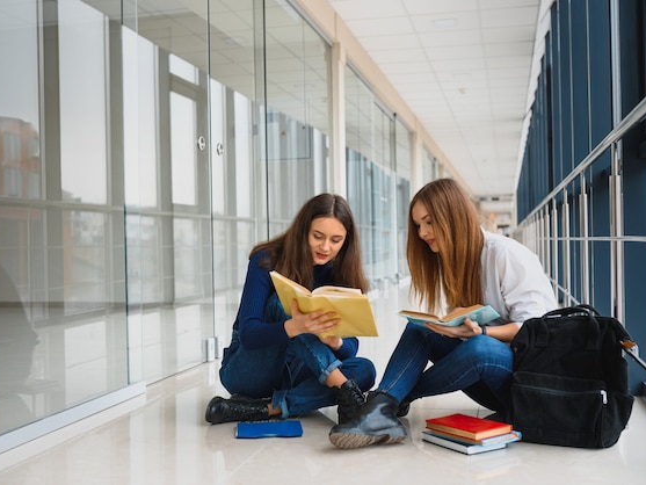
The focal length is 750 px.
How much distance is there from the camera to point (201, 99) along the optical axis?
14.0 feet

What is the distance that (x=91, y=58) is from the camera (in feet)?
10.1

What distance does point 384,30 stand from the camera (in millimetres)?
7831

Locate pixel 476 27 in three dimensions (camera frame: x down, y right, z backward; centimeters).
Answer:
(-217, 155, -761)

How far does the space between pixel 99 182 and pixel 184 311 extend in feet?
3.84

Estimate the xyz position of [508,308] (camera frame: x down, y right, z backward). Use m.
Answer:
(0.22, 0.61, -2.48)

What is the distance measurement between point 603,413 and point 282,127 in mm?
3964

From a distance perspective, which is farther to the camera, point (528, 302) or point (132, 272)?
point (132, 272)

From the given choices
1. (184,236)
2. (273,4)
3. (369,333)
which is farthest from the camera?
(273,4)

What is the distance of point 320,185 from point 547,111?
3349 millimetres

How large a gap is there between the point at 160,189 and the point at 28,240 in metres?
1.28

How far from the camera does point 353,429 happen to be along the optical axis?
228 centimetres

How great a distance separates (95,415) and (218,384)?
28.4 inches

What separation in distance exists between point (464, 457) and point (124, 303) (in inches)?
67.4

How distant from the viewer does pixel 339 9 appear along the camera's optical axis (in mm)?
7154

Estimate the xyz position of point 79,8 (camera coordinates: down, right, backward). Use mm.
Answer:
(-928, -967, -2975)

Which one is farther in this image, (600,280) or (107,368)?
(600,280)

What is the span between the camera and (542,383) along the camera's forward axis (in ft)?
7.39

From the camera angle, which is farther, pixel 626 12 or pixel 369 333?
pixel 626 12

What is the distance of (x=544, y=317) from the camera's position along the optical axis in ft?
7.60

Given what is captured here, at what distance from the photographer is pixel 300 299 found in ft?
7.53

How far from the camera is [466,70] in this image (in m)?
9.52

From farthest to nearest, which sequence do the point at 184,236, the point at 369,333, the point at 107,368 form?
the point at 184,236
the point at 107,368
the point at 369,333
